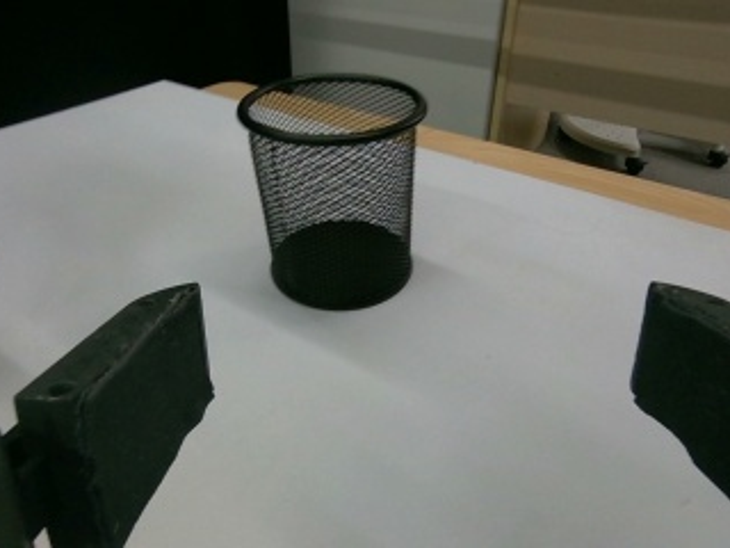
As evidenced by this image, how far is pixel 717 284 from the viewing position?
0.28 metres

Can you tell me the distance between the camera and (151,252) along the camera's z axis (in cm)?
31.1

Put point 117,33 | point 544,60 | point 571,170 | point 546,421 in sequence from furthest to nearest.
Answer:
point 544,60, point 117,33, point 571,170, point 546,421

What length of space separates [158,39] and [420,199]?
1.06 meters

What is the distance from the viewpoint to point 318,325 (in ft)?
0.84

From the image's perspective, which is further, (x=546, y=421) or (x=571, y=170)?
(x=571, y=170)

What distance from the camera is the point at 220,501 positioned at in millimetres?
182

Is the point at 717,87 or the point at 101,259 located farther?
the point at 717,87

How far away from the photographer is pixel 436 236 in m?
0.32

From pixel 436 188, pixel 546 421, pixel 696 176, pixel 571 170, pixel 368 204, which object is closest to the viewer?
pixel 546 421

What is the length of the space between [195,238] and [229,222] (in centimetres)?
2.7

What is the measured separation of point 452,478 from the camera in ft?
0.62

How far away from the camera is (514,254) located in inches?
12.00

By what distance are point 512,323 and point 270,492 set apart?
0.14 m

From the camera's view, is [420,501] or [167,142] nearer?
[420,501]

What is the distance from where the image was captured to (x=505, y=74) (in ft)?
4.57

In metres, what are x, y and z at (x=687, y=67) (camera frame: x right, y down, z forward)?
(0.758, -0.485, 1.134)

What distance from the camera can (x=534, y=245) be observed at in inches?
12.29

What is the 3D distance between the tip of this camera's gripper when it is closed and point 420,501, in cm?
10.3

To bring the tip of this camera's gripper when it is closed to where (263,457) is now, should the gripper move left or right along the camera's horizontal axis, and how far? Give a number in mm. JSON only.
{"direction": "left", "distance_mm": 52}

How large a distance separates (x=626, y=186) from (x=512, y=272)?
0.20m

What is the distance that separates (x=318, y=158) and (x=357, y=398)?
10.6 centimetres

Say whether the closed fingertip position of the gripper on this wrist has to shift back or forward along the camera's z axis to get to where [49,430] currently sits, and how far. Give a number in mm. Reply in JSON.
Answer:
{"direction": "back", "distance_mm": 53}

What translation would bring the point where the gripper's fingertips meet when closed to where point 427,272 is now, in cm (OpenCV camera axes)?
(2.5, -0.7, 18.0)

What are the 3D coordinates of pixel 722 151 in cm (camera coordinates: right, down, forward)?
(131.7, -45.0, 177.9)

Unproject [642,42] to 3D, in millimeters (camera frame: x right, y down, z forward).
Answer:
(663, -554, 1159)

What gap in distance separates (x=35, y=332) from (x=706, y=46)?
4.497ft
